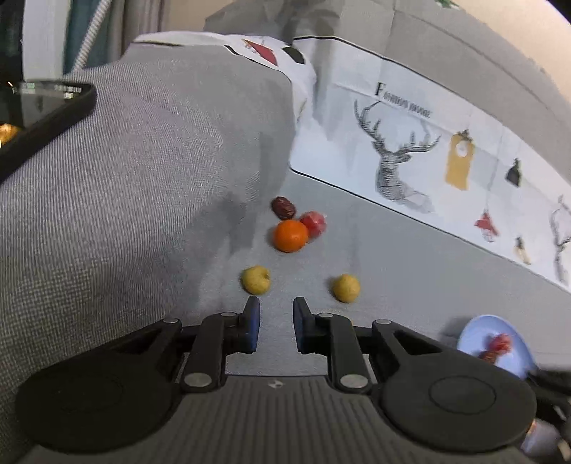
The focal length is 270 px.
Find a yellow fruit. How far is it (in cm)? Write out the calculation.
Pixel: (255, 280)
Edge pixels: (241, 283), (270, 278)
Size in the image = sqrt((270 - 241)**2 + (283 - 278)**2) = 29 px
Real size ~ 2.7 cm
Depth = focal length * real size / size in the image = 270 * 2.7 / 29 = 25.1 cm
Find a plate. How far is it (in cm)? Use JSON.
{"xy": [478, 336], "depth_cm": 24.7}
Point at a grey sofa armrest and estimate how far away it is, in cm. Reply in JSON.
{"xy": [125, 178], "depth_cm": 8.9}
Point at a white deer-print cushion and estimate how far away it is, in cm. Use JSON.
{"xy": [410, 160], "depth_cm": 44.9}
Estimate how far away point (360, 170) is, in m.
0.442
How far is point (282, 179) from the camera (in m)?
0.360
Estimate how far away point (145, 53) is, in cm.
22.1
